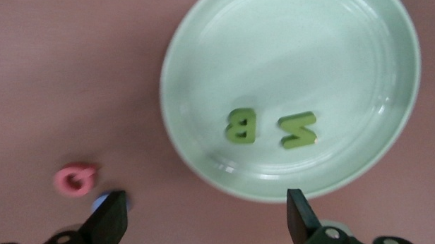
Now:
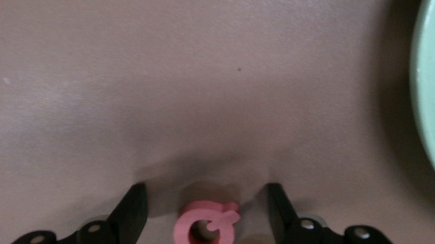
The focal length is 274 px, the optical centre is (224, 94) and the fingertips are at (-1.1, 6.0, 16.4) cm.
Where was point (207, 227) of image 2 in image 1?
[75, 177]
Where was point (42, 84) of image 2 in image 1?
out of view
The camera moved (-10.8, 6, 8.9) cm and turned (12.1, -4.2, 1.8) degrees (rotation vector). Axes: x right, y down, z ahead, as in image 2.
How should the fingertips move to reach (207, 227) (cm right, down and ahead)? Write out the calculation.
In image 1: (75, 177)
Lens distortion: small
Without the rotation = (75, 177) rotated by (-12.1, 4.2, -1.8) degrees = (91, 246)
Disparity in x = 91 - 207 = -116 px
Pixels from centre = 91 - 224 = -133 px
Depth = (focal length × move right - pixels from centre × move ahead) / disparity = (274 × (-10.8) - (-133) × 8.9) / (-116) = (-2959.2 - (-1183.7)) / (-116) = -1775.5 / (-116) = 15.3 cm
Right of the camera = (x - centre x) × depth / focal length = (207 - 224) × 15.3 / 274 = -0.9 cm
Down from the camera = (y - centre y) × depth / focal length = (227 - 94) × 15.3 / 274 = 7.4 cm
From the fingertips = (right, down, depth) - fingertips = (-0.9, 7.4, 15.3) - (-1.1, 6.0, 16.4) = (0.2, 1.4, -1.1) cm
Would the fingertips close on that exact spot? maybe
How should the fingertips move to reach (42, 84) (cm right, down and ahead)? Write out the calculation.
In image 1: out of view, so can't triangulate
Estimated depth ≈ 14.5 cm
Right of the camera = (x - centre x) × depth / focal length = (42 - 224) × 14.5 / 274 = -9.6 cm
Down from the camera = (y - centre y) × depth / focal length = (84 - 94) × 14.5 / 274 = -0.5 cm
From the fingertips = (right, down, depth) - fingertips = (-9.6, -0.5, 14.5) - (-1.1, 6.0, 16.4) = (-8.5, -6.5, -1.9) cm
Would the fingertips close on that exact spot? no
